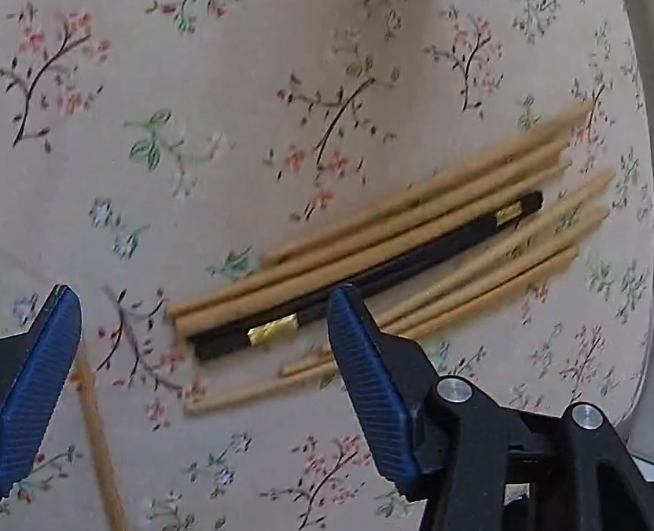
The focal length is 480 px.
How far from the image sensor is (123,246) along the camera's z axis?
0.551 ft

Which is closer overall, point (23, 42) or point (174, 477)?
point (23, 42)

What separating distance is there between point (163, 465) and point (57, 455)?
44mm

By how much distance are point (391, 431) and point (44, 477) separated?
0.161 meters

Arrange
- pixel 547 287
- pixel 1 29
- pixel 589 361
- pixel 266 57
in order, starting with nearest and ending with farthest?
pixel 1 29
pixel 266 57
pixel 547 287
pixel 589 361

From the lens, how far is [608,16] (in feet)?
0.976

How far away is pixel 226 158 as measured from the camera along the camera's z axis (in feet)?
0.595

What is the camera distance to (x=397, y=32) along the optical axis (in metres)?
0.211

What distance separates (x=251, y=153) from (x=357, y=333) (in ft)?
0.355

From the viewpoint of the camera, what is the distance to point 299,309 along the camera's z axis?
0.200 metres

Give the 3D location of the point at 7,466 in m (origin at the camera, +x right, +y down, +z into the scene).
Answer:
(-0.047, 0.035, 0.060)

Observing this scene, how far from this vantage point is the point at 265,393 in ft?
0.667

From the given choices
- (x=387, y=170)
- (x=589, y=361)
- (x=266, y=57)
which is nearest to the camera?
(x=266, y=57)

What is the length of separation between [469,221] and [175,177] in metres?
0.144

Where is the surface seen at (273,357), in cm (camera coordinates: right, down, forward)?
(-2.1, 3.9, 20.2)

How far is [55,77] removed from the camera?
0.483ft

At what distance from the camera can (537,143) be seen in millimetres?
256

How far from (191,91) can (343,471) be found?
0.622 ft

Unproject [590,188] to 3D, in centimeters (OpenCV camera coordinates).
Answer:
(17.9, -4.1, 28.6)

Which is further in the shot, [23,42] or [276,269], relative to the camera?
[276,269]

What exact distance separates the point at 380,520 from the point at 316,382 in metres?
0.106

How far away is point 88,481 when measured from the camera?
173mm

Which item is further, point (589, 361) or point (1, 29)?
point (589, 361)
